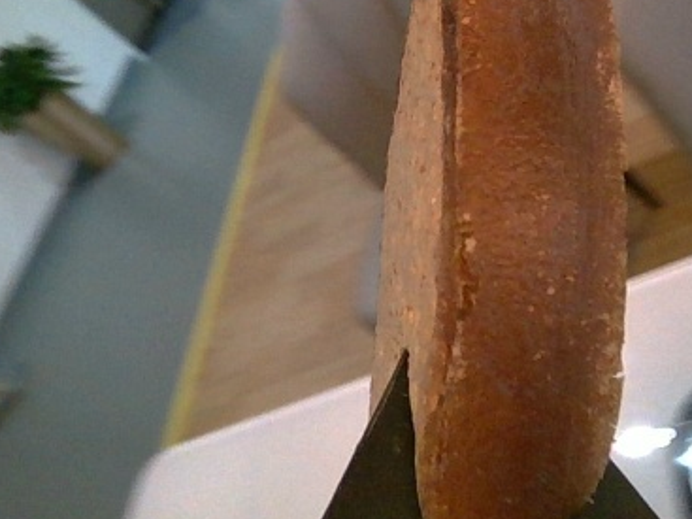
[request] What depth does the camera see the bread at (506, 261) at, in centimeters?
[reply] 6.5cm.
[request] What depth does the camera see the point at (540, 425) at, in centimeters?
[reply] 6.6cm.
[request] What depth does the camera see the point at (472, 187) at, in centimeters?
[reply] 6.5cm.
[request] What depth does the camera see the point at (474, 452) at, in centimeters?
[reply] 6.6cm.
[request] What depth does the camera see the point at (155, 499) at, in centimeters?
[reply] 95.8cm.
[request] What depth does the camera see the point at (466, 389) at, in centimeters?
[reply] 6.5cm.
